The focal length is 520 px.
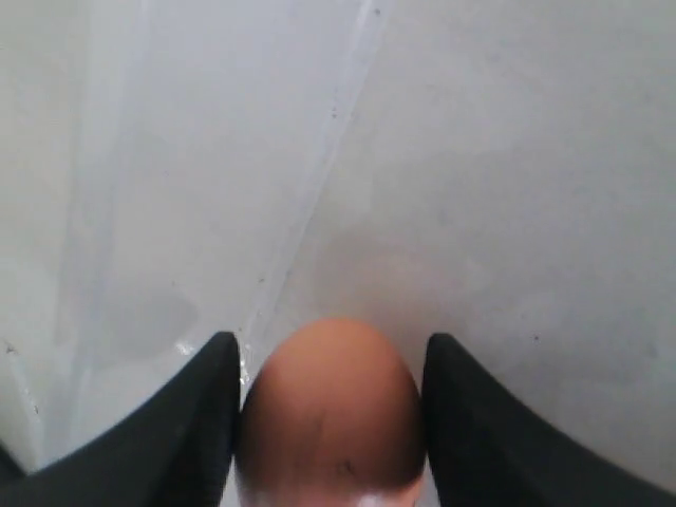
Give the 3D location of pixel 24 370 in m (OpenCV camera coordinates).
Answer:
(-0.151, 0.067, 0.254)

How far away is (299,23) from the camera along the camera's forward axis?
0.12 m

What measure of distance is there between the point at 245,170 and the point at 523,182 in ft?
0.24

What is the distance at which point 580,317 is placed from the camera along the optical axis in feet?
0.36

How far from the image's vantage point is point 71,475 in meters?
0.07

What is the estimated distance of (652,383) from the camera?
0.11m

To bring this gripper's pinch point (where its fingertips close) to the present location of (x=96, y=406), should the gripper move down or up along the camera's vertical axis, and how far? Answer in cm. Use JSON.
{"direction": "down", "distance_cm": 4.3}

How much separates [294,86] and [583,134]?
6.7 cm

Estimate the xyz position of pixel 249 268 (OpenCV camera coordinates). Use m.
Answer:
(-0.026, 0.011, 0.155)

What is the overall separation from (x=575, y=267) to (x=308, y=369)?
5.9 centimetres

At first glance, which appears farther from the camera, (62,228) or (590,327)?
(62,228)

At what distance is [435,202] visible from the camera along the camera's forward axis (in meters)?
0.12

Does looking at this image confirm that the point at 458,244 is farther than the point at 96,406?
No

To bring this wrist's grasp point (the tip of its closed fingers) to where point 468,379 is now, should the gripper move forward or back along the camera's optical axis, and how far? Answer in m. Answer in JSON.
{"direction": "back", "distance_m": 0.025}

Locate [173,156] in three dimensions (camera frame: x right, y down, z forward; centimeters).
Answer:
(-4.9, -2.3, 15.9)

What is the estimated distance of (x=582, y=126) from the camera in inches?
3.96

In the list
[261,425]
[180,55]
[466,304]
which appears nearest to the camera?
[261,425]

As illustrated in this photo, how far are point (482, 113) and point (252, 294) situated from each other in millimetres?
85

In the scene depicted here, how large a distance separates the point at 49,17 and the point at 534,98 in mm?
153

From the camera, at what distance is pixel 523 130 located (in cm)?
10.6

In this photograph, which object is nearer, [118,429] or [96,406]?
[118,429]

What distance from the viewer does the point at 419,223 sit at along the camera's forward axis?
123 millimetres

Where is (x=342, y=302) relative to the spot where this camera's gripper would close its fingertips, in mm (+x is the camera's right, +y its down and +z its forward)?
(2, -13, 21)

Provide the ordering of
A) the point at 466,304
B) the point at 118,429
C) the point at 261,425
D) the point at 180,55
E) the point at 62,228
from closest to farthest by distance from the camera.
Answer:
1. the point at 118,429
2. the point at 261,425
3. the point at 466,304
4. the point at 180,55
5. the point at 62,228

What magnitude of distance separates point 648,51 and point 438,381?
0.07 m

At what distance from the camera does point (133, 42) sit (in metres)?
0.15

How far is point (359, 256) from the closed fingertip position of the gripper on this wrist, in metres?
0.03
